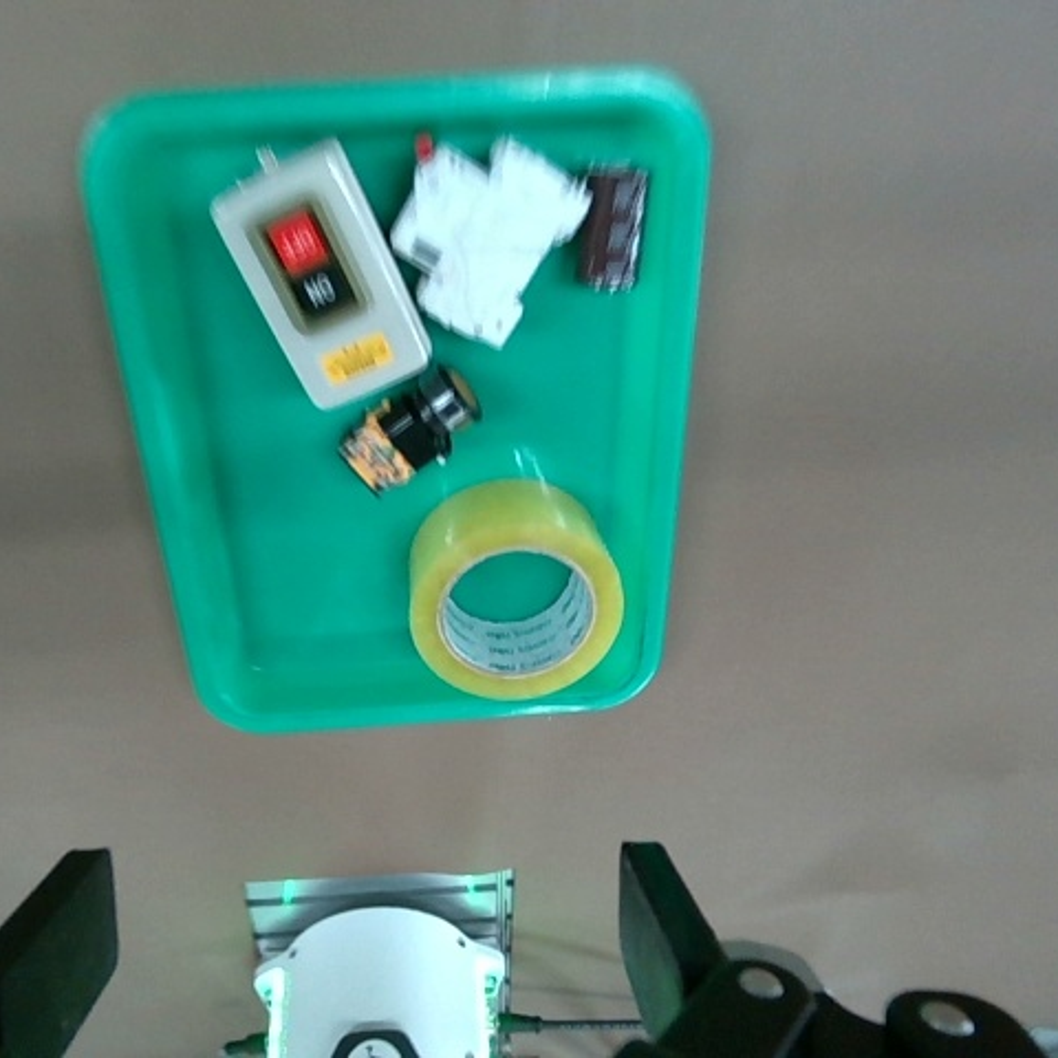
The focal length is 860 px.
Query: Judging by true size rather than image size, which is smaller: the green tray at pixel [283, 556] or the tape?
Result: the tape
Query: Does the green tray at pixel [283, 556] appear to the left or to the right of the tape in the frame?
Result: left
